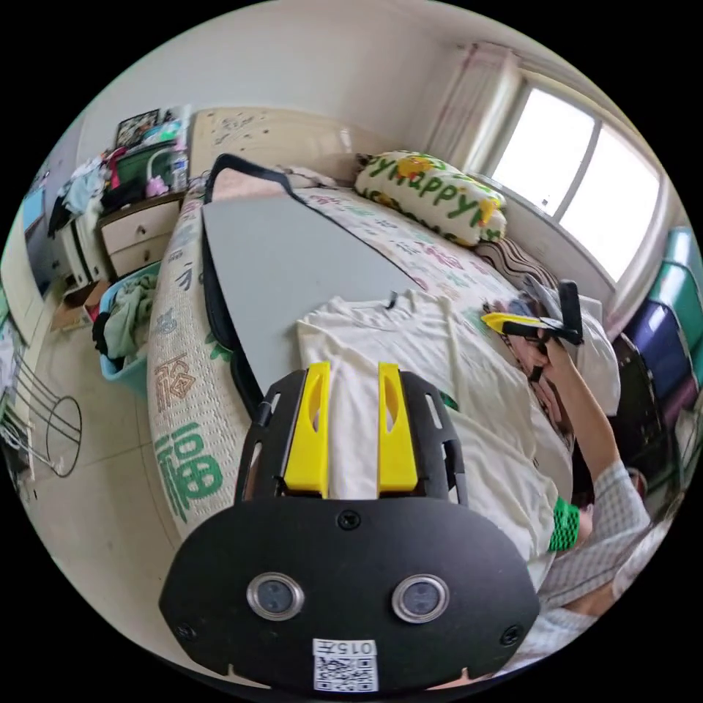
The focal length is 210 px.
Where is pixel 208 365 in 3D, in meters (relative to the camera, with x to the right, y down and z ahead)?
(-0.187, 0.005, 0.225)

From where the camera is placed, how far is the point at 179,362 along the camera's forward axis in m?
0.22

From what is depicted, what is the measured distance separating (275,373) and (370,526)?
203 mm

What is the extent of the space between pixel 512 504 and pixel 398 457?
28.6 cm

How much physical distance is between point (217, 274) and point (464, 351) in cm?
47.0

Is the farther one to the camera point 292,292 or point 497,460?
point 292,292

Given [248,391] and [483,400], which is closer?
[248,391]

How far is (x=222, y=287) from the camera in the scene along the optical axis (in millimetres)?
290

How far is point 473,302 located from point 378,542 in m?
0.62

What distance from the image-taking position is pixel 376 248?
1.823 ft

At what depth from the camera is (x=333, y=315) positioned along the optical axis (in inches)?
11.48

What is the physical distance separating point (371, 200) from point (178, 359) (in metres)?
1.39

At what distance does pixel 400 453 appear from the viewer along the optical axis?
70mm

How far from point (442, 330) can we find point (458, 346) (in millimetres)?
42

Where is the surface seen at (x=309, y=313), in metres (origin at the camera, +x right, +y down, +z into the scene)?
(-0.068, -0.071, 0.299)

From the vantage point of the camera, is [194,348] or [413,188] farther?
[413,188]

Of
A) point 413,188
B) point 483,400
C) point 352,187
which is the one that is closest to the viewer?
point 483,400

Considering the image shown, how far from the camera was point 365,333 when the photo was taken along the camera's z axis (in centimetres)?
29.9

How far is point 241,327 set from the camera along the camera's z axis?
0.827ft

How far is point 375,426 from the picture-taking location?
0.716 ft

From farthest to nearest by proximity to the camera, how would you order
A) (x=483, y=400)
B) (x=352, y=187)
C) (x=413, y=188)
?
(x=352, y=187) > (x=413, y=188) > (x=483, y=400)

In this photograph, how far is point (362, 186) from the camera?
1037mm

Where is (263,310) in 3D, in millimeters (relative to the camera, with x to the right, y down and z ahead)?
(-134, -73, 281)
